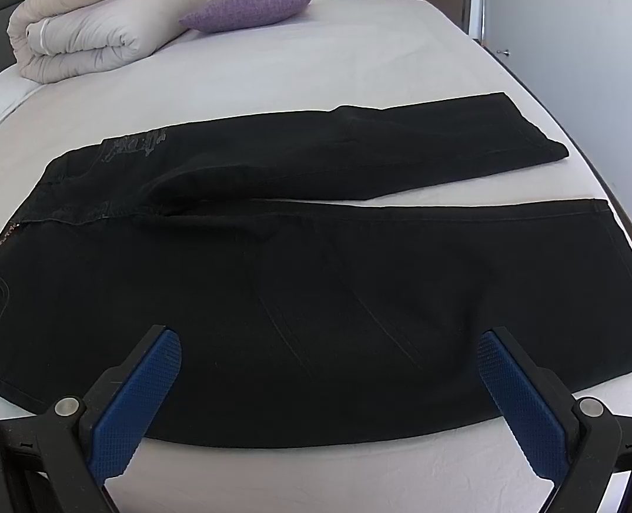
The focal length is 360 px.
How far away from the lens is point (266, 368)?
0.28m

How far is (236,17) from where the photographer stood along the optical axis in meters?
1.08

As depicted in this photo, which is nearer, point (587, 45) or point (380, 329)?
point (380, 329)

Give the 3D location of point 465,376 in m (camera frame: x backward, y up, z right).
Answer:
(-0.256, -0.095, 0.114)

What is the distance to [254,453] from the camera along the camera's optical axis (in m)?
0.24

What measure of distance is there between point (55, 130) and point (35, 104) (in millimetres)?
474

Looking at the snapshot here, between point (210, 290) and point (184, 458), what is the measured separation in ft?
0.51

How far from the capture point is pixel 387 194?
1.350ft

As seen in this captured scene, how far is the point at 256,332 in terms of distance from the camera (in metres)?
0.30

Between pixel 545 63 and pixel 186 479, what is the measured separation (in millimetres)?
2331

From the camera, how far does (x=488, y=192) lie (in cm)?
39.8

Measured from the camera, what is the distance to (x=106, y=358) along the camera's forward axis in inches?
11.16

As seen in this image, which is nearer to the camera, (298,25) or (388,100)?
(388,100)

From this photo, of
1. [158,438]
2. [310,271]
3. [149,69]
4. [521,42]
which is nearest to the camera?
[158,438]

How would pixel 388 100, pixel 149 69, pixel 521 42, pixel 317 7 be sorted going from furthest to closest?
pixel 521 42 > pixel 317 7 > pixel 149 69 > pixel 388 100

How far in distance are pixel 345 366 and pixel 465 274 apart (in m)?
0.14

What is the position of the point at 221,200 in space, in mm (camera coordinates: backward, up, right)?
(-424, 67, -114)

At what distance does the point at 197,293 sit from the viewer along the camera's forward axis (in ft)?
1.09

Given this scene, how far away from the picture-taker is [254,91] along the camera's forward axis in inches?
26.93

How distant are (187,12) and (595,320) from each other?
5.454 ft

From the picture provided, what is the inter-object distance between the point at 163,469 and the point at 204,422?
0.177 feet

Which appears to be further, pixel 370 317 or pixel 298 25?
pixel 298 25

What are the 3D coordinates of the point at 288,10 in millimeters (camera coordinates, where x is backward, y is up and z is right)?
(-1117, 899, -111)
